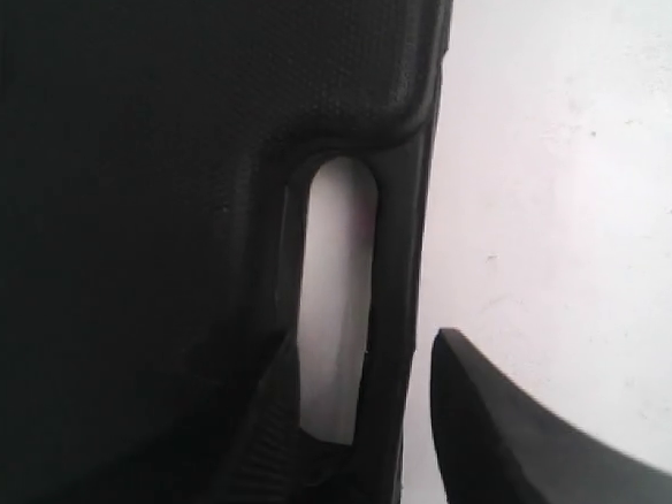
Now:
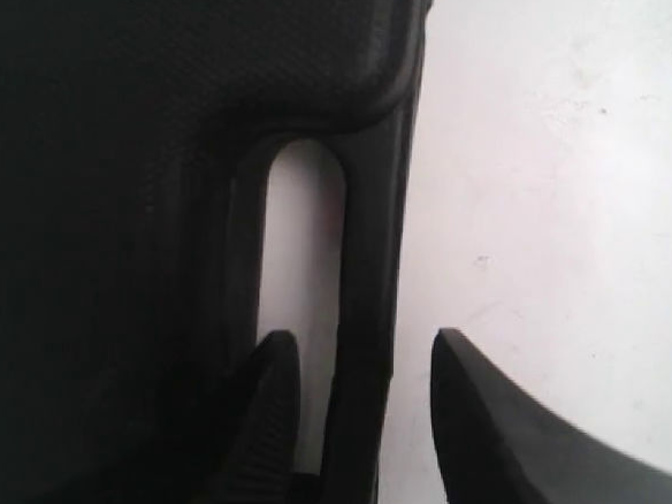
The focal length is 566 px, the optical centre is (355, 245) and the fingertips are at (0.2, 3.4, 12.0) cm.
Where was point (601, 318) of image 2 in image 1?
[595, 308]
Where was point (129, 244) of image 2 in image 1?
[204, 239]
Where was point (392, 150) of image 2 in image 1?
[416, 164]
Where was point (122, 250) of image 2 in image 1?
[198, 244]
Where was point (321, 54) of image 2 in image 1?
[361, 91]
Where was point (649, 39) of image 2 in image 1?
[631, 74]
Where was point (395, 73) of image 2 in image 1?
[418, 104]
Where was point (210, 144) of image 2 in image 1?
[270, 158]
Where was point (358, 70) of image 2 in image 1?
[390, 102]
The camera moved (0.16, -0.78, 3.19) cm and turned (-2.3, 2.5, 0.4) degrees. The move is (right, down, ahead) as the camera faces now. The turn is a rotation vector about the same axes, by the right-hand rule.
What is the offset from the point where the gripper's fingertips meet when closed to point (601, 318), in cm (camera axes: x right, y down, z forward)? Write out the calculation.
Same point in image 1: (595, 308)
Lens distortion: small
Corrected for the turn = (595, 308) rotated by (2.3, -2.5, -0.4) degrees = (566, 283)
Parallax in x = 566 - 601 = -35 px
Pixels from centre = 566 - 355 = 211 px
Depth = (focal length · move right - pixels from centre · move ahead) / parallax = (566 · 0.16 - 211 · 3.19) / (-35) = (90.56 - 673.09) / (-35) = -582.53 / (-35) = 16.6 cm
Right of the camera = (x - centre x) · depth / focal length = (601 - 355) · 16.6 / 566 = 7.2 cm
Down from the camera = (y - centre y) · depth / focal length = (318 - 245) · 16.6 / 566 = 2.1 cm
Offset = (right, down, depth) - fingertips = (7.2, 2.1, 16.6) - (0.2, 3.4, 12.0) = (7.0, -1.3, 4.6) cm
Between the fingers? no
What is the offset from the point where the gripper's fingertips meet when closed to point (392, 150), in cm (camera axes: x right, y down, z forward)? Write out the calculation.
Same point in image 1: (416, 164)
Lens distortion: small
Corrected for the turn = (416, 164) rotated by (2.3, -2.5, -0.4) degrees = (391, 141)
Parallax in y = 141 - 150 = -9 px, too small to triangulate
Depth ≈ 12.4 cm
Right of the camera = (x - centre x) · depth / focal length = (392 - 355) · 12.4 / 566 = 0.8 cm
Down from the camera = (y - centre y) · depth / focal length = (150 - 245) · 12.4 / 566 = -2.1 cm
Offset = (right, down, depth) - fingertips = (0.8, -2.1, 12.4) - (0.2, 3.4, 12.0) = (0.6, -5.5, 0.4) cm
Between the fingers? no
